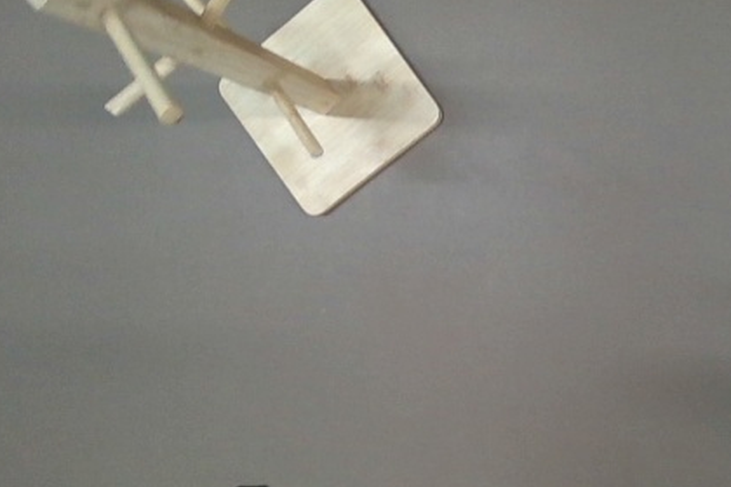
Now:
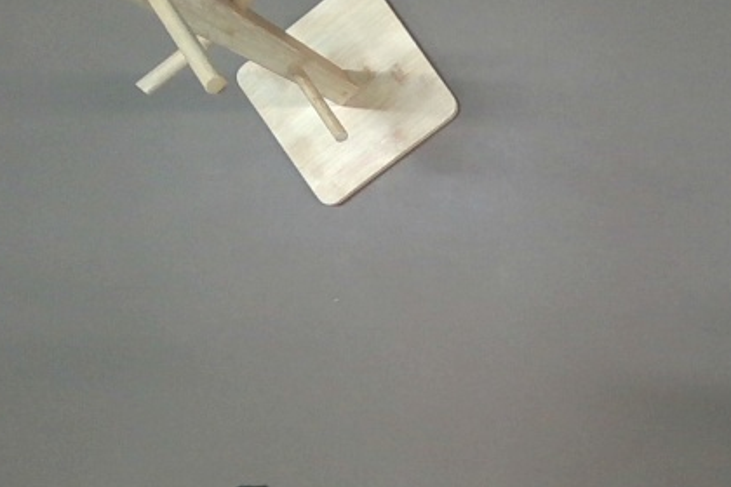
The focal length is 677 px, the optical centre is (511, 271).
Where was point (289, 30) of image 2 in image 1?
[267, 42]
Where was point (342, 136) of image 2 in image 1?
[317, 152]
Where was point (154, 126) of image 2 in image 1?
[136, 137]
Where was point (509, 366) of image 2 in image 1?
[497, 375]
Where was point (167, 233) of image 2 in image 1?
[153, 246]
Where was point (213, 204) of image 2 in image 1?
[198, 215]
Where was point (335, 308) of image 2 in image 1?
[322, 319]
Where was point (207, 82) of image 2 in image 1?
[163, 113]
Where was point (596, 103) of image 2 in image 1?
[581, 108]
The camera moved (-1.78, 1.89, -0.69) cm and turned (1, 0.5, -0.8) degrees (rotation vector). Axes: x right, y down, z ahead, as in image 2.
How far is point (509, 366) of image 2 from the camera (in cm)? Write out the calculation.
Match in image 1: (497, 375)
Lens distortion: small
Corrected for the turn = (497, 375) rotated by (-1, -0.5, 0.8) degrees = (490, 387)
Parallax in y = 387 - 366 = 21 px
Pixels from centre = 387 - 271 = 116 px
Depth = (focal length * move down - pixels from centre * move ahead) / parallax = (677 * 1.89 - 116 * (-0.69)) / 21 = (1279.53 - (-80.04)) / 21 = 1359.57 / 21 = 64.7 cm
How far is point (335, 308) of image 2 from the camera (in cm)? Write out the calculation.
Match in image 1: (322, 319)
Lens distortion: small
Corrected for the turn = (322, 319) rotated by (-1, -0.5, 0.8) degrees = (315, 328)
Parallax in x = 315 - 335 = -20 px
Pixels from centre = 315 - 511 = -196 px
Depth = (focal length * move right - pixels from centre * move ahead) / parallax = (677 * (-1.78) - (-196) * (-0.69)) / (-20) = (-1205.06 - 135.24) / (-20) = -1340.3 / (-20) = 67.0 cm
